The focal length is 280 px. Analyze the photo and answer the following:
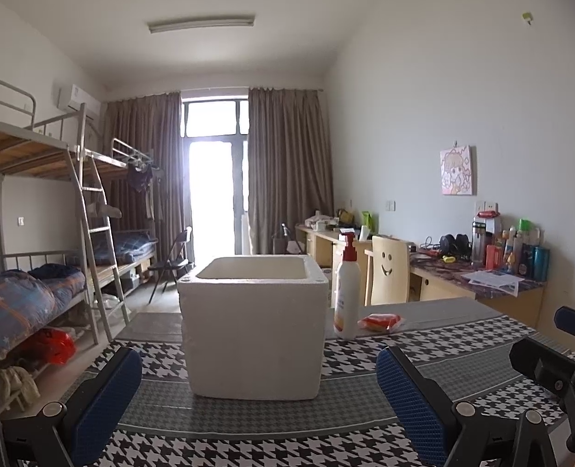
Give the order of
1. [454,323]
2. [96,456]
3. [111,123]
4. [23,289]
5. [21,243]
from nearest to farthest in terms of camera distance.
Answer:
[96,456], [454,323], [23,289], [21,243], [111,123]

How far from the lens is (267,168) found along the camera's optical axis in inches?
154.48

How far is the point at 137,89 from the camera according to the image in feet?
11.518

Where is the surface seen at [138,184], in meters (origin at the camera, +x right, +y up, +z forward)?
(-1.587, 0.573, 2.745)

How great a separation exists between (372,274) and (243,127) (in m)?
3.215

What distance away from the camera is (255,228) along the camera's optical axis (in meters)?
3.934

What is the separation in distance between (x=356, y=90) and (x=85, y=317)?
359.4 centimetres

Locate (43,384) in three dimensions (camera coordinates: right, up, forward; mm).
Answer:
(-1448, -865, 1032)

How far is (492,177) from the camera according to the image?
125.2 centimetres

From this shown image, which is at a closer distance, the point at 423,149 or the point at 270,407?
the point at 270,407

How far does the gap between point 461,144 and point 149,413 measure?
6.322ft

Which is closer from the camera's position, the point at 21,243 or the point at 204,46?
the point at 21,243

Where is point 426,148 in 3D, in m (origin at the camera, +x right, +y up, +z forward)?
(1.033, 0.650, 1.867)

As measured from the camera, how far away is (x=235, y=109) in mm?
3965

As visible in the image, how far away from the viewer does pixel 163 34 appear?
2.535m

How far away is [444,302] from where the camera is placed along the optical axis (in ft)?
2.299

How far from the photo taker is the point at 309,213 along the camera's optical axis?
4069 mm

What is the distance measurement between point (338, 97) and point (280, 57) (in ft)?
3.263

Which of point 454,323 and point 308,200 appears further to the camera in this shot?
point 308,200

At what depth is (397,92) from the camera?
2.123m

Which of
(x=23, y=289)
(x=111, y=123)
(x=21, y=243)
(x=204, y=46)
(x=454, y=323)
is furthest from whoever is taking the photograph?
(x=111, y=123)

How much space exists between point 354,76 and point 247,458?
353.3cm

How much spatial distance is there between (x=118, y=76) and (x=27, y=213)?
2533 millimetres
